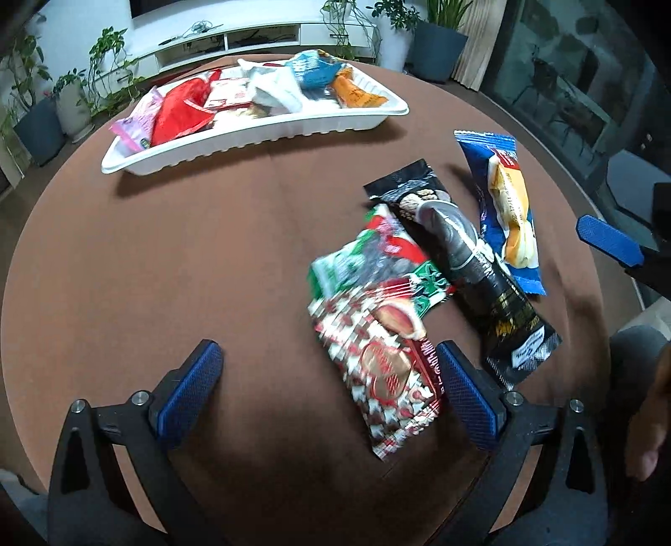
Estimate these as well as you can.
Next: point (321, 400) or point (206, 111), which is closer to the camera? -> point (321, 400)
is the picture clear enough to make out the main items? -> yes, the main items are reasonably sharp and evenly lit.
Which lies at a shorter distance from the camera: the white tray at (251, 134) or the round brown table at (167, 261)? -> round brown table
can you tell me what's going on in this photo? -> black grippers with blue pads reach over a round brown table that has a few snack packets lying on it and a white tray holding more packets.
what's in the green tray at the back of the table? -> the tray is actually white, and it holds a mix of colourful packets.
